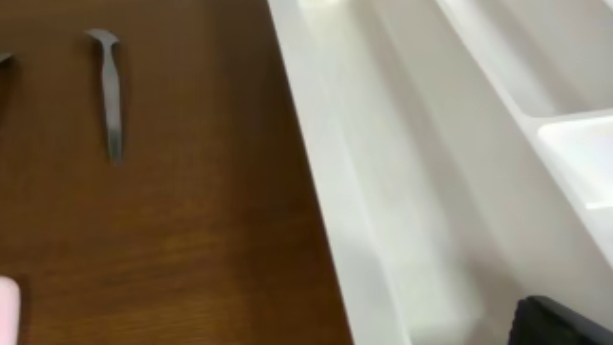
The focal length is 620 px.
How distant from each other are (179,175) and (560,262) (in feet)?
0.595

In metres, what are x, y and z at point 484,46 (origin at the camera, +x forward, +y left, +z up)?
(0.396, -0.110, 0.079)

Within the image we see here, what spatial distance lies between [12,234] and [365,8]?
0.270m

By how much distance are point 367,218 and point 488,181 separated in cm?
8.9

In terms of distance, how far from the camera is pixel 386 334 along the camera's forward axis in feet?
0.651

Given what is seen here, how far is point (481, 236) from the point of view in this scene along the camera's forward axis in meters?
0.295

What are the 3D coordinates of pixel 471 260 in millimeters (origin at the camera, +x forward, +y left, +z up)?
(288, -71, -38)

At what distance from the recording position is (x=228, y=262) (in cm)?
28.7

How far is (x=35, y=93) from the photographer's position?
37.5 centimetres

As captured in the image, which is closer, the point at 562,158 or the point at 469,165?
the point at 562,158

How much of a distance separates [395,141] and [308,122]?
0.083 metres

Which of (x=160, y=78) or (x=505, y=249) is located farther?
(x=160, y=78)

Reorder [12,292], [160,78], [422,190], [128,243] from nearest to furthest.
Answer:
[12,292], [128,243], [422,190], [160,78]

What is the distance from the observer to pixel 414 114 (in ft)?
1.162

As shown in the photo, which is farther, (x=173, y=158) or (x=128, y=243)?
(x=173, y=158)

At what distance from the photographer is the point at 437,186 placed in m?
0.317

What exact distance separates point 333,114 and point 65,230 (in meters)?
0.145

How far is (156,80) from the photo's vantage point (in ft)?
1.250

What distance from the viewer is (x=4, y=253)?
0.953 feet

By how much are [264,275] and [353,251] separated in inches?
2.86

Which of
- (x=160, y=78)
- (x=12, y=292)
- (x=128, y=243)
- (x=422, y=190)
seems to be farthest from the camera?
(x=160, y=78)

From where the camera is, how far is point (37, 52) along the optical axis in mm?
408

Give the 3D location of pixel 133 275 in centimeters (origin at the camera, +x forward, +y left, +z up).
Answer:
(28.1, 8.0, -4.8)
